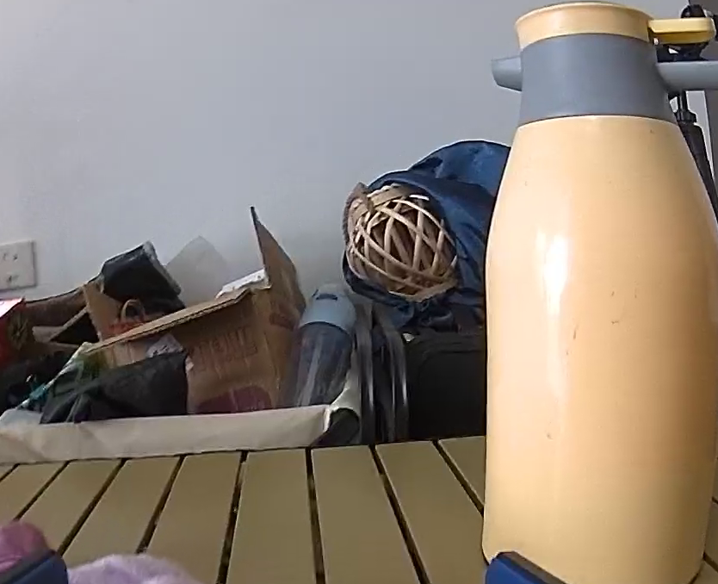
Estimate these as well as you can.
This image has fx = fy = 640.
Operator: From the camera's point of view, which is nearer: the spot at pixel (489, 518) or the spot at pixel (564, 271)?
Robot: The spot at pixel (564, 271)
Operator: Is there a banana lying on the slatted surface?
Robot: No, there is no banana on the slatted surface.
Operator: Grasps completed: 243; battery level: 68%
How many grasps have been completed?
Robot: 243 grasps
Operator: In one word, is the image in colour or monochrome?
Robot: Colour
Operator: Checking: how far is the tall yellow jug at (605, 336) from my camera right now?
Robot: 0.285 meters
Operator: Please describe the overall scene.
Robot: A tall pale yellow jug with a grey collar and handle stands on a slatted surface at the right. Behind it, against a plain pale wall, is a cluttered collection of items that includes an open cardboard box, a woven ball-like object and dark blue fabric. Small parts of dark blue objects and some purple material are visible along the bottom edge.
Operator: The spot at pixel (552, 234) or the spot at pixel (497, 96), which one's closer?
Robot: The spot at pixel (552, 234)
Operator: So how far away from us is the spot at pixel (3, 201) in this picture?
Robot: 1.075 meters
